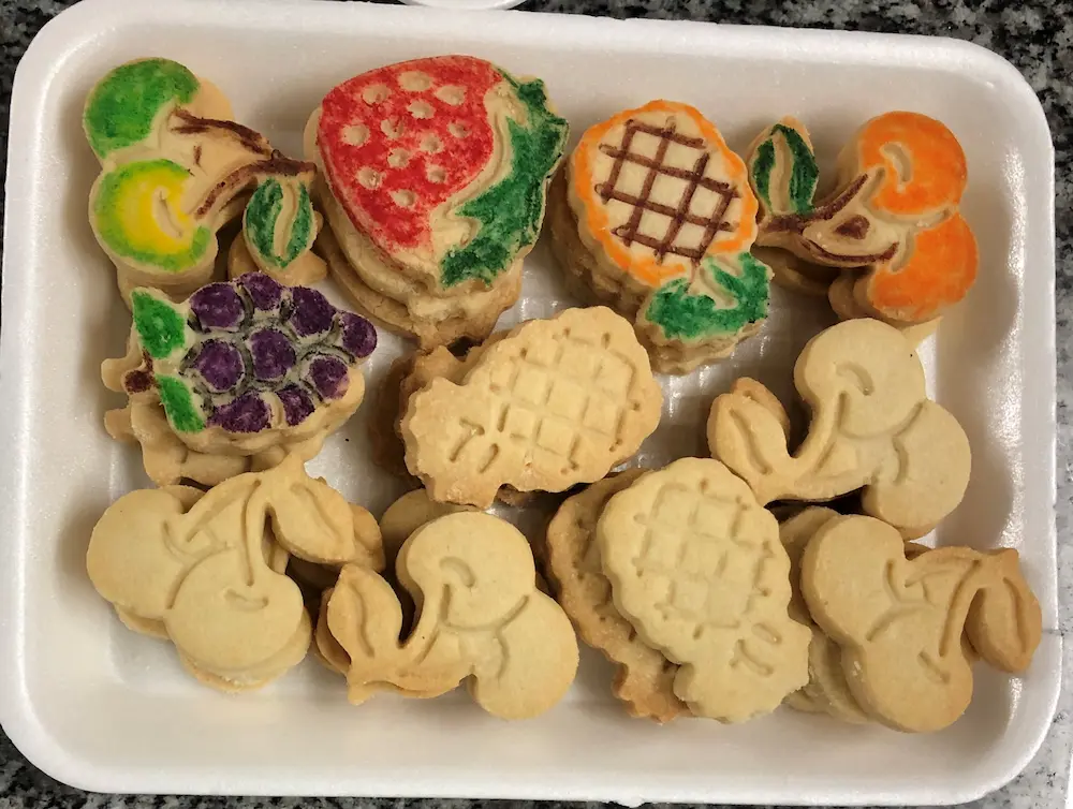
Give me the depth of the red strawberry cookie at pixel (x=436, y=180). Answer in mm.
340
Give me the depth of the purple grape cookie at pixel (x=246, y=354). Answer in mm.
330
Determine the physical width of the red strawberry cookie at pixel (x=436, y=180). Answer in mm.
50
Report the longest visible dimension of the purple grape cookie at pixel (x=246, y=354). Answer in mm.
54
how far away is the purple grape cookie at pixel (x=246, y=354) from the red strawberry cookie at pixel (x=436, y=180)
Answer in mm.
57
